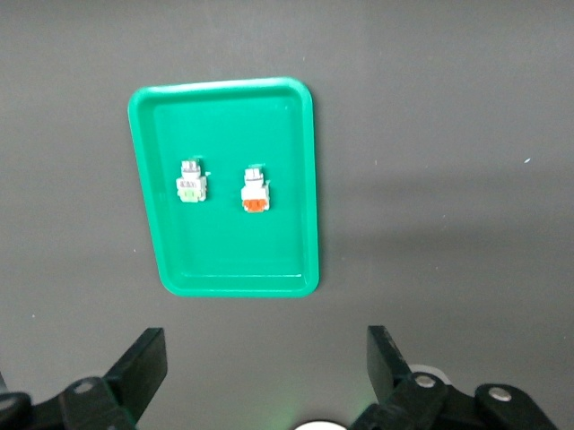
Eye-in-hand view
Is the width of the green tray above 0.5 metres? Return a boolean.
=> false
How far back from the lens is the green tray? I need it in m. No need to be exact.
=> 0.58 metres
